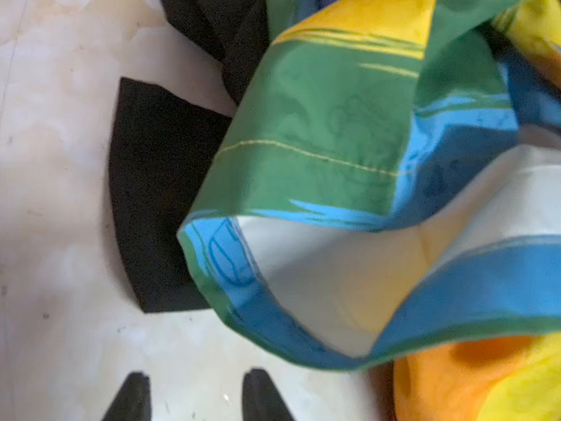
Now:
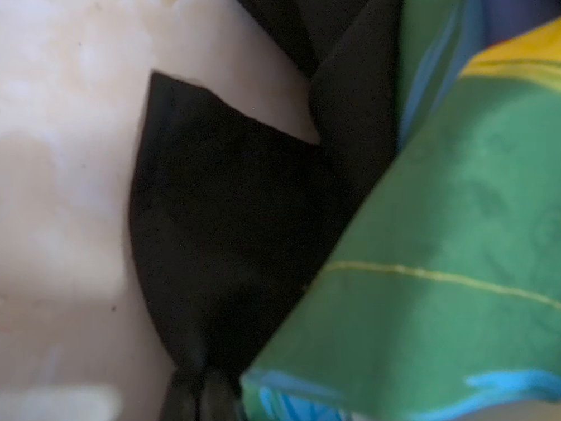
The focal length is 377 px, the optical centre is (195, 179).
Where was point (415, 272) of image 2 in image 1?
[249, 142]
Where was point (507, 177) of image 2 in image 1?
[297, 91]
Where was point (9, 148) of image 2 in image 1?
[34, 132]
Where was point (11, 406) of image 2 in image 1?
[48, 276]
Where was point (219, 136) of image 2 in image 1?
[172, 119]
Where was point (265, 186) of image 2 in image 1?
[209, 149]
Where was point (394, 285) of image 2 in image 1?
[243, 156]
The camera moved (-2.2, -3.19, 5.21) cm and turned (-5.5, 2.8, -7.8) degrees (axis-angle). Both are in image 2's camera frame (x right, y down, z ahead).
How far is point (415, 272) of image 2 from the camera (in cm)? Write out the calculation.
Same point in image 1: (249, 142)
Lens distortion: small, but non-square pixels can throw off triangulation
Depth by eye ~ 6.1 cm
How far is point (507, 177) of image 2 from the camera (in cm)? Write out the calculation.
Same point in image 1: (297, 91)
Lens distortion: small, but non-square pixels can throw off triangulation
Depth by eye ~ 6.2 cm
